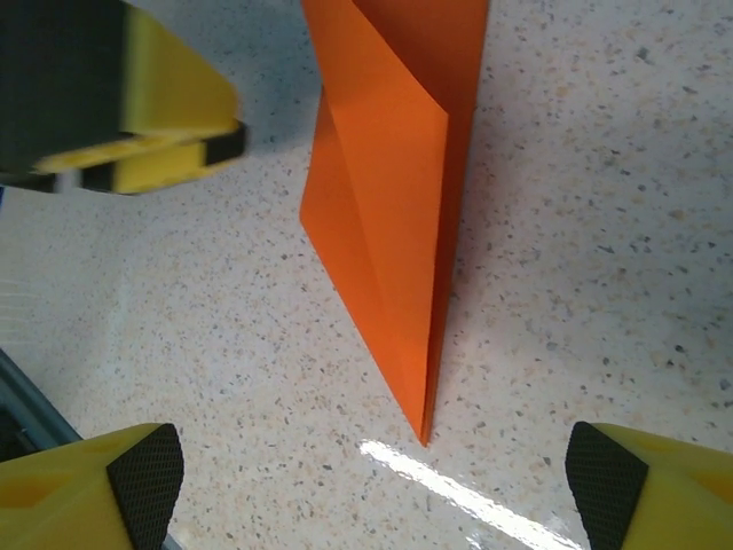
**Question:** aim check on the orange paper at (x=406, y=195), tolerance 1 centimeter
**Answer:** no

**Question:** Would the orange paper remain out ahead of the end effector after it moves 4 centimeters forward?
**Answer:** yes

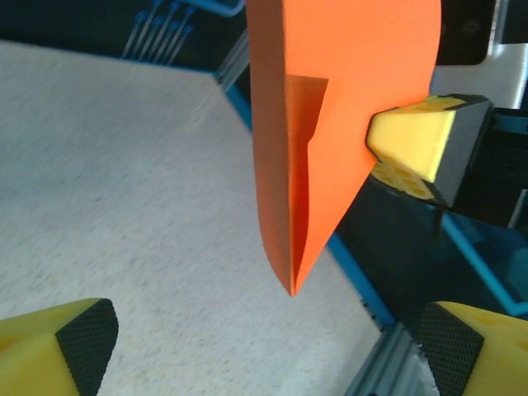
**Question:** aim check on the thin bright-orange paper sheet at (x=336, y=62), tolerance 4 centimeters
**Answer:** no

**Question:** Would the thin bright-orange paper sheet remain out ahead of the end effector after it moves 4 centimeters forward?
**Answer:** yes

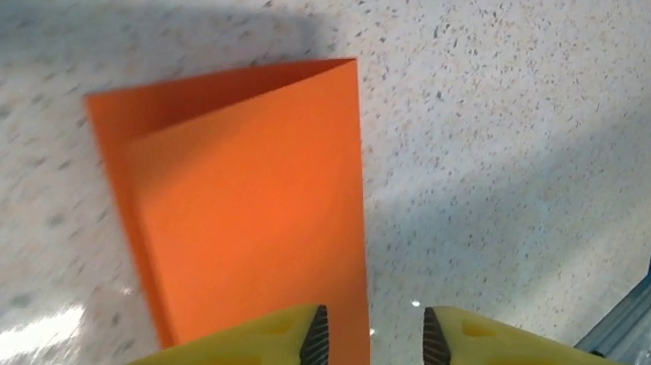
**Question:** aim check on the orange paper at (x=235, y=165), tolerance 3 centimeters
**Answer:** no

**Question:** Would the orange paper remain out ahead of the end effector after it moves 3 centimeters forward?
**Answer:** yes

